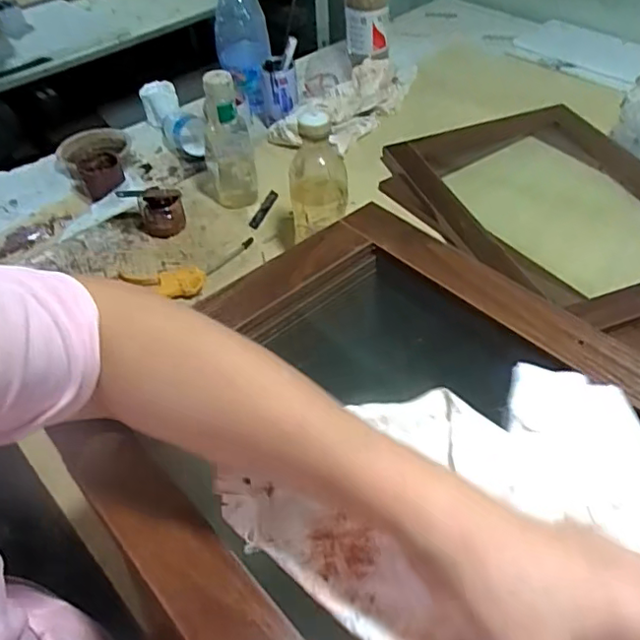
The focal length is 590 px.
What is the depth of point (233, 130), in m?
0.835
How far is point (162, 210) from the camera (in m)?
0.864
